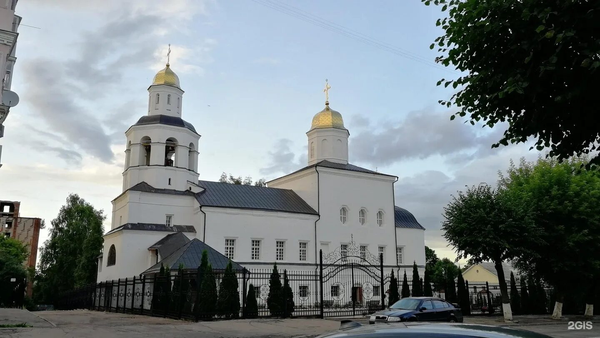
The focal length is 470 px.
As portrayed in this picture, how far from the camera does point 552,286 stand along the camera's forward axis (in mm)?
25641

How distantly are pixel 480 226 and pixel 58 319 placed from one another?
17.5 metres

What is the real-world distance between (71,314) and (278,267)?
14.8 metres

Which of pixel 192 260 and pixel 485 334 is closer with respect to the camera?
pixel 485 334

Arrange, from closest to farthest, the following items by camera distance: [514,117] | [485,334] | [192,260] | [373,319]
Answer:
[485,334] → [514,117] → [373,319] → [192,260]

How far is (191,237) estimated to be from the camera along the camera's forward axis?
3238 centimetres

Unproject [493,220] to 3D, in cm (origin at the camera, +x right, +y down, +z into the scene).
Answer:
(835, 222, 2039)

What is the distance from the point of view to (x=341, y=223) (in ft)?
123

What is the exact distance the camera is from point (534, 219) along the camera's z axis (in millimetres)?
21797

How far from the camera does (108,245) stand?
33375mm

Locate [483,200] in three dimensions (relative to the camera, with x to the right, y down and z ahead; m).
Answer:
(8.22, 1.41, 21.16)

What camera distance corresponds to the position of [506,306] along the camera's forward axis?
20688mm

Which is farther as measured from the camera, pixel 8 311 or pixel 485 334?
pixel 8 311

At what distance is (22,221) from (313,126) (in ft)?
155

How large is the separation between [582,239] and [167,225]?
24.8 meters

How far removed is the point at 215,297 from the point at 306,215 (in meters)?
17.7

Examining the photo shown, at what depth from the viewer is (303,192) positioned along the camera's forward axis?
38469mm

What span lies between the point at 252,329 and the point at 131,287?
12189 mm

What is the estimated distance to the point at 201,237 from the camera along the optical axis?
3200 cm

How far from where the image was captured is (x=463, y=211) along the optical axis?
21.3 m

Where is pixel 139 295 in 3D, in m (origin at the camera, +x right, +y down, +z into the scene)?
(-7.48, 5.89, 22.06)

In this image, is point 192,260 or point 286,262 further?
point 286,262

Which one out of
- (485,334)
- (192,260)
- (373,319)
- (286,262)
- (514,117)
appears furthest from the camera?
(286,262)
